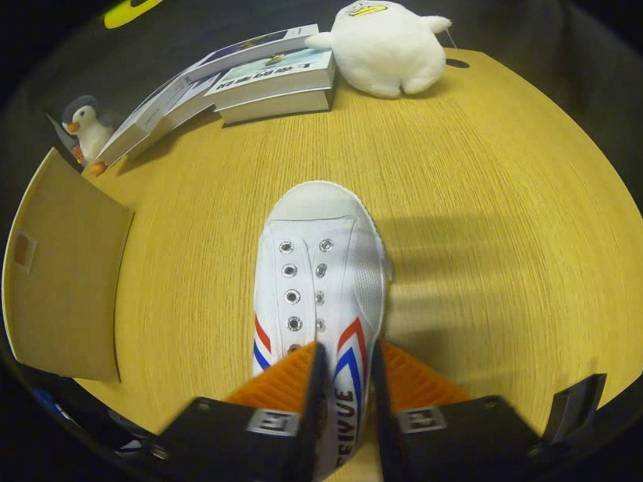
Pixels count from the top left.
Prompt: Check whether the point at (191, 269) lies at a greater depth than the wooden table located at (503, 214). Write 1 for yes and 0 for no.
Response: 1

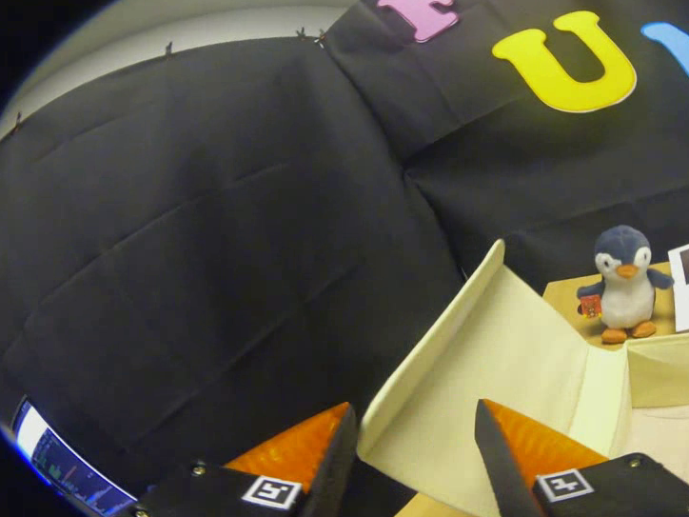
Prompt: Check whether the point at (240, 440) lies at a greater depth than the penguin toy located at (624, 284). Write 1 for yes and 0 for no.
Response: 1

